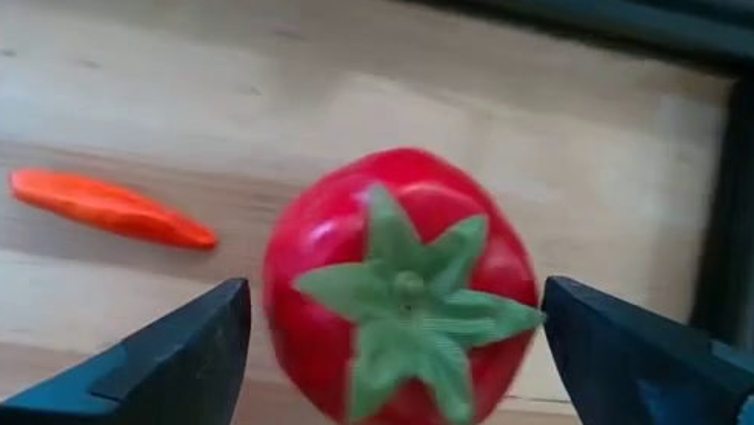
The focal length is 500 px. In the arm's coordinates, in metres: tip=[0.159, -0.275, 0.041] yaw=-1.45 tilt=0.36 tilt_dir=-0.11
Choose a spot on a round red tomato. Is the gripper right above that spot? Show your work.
Round red tomato: at (405, 317)
Where the gripper would land: (408, 299)
Error right in the picture ~ -0.004 m
Error up in the picture ~ -0.001 m
Picture right, in the arm's axes = (cos(yaw), sin(yaw)) = (cos(-1.45), sin(-1.45)) = (0.121, -0.993)
Picture up, in the arm's axes = (-sin(yaw), cos(yaw)) = (0.993, 0.121)
Move = error right * picture right + error up * picture up = -0.004 * (0.121, -0.993) + (-0.001) * (0.993, 0.121) = (-0.001, 0.004) m
Goal = tip + move = (0.159, -0.275) + (-0.001, 0.004) = (0.158, -0.271) m
Distance to move = sqrt((-0.001)**2 + 0.004**2) = 0.004 m
Lined up (within 0.02 m)? 0.004 < 0.02, so yes
